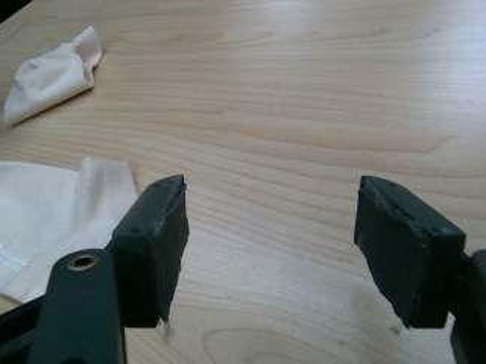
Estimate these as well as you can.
> wondering how long the folded sock near [49, 72] is
approximately 10 cm
> Measure the straight-line distance from the folded sock near [49, 72] to the flat sock near [8, 220].
approximately 14 cm
> Depth-wise, which is further back, the folded sock near [49, 72] or the flat sock near [8, 220]?
the folded sock
